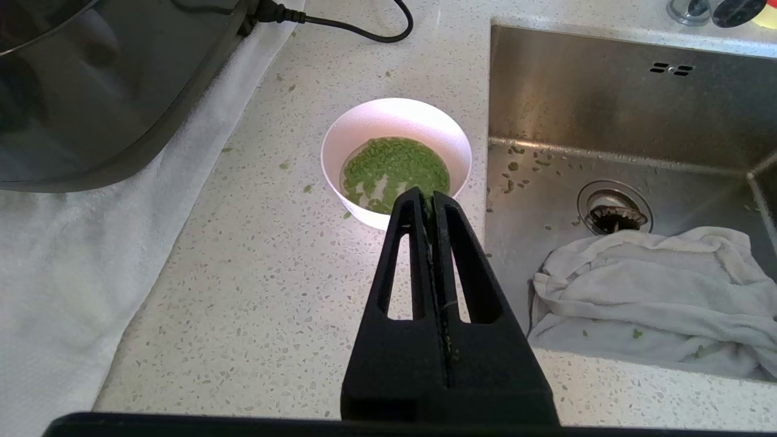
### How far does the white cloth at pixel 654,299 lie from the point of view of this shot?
around 52.8 cm

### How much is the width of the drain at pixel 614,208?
around 11.5 cm

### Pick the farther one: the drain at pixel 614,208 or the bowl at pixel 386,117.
the drain

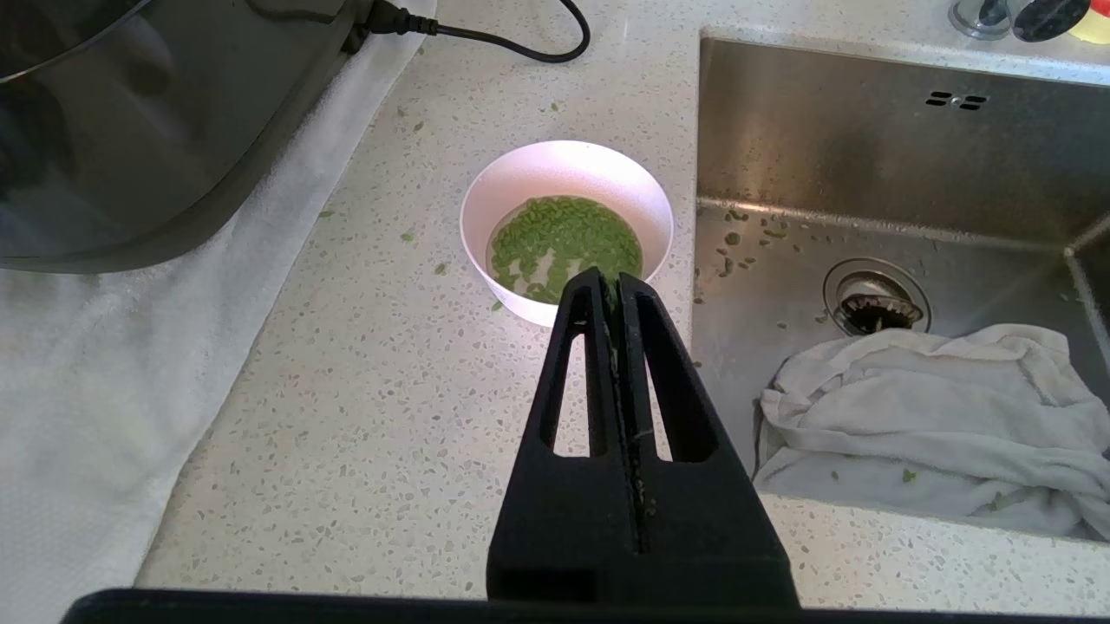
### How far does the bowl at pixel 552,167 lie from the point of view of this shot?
around 33.8 cm

